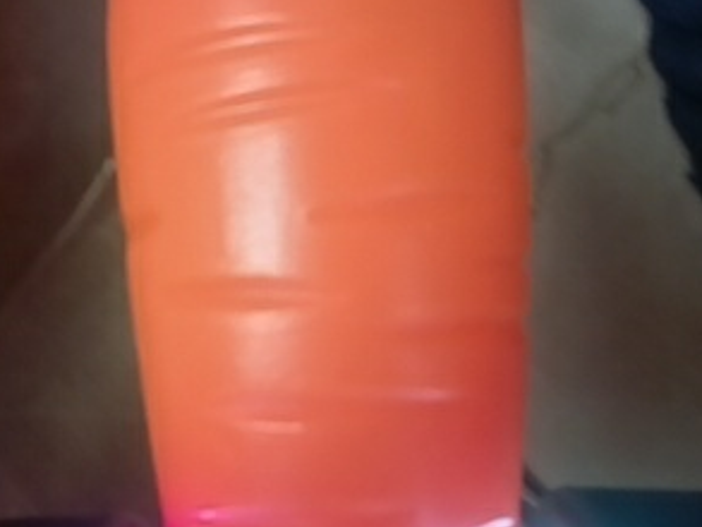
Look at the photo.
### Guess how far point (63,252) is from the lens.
16.1cm

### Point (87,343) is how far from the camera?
16.2cm

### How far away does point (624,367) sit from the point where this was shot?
13.5cm

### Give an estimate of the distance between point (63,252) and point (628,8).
11.6cm

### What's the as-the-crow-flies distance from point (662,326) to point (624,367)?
0.9cm

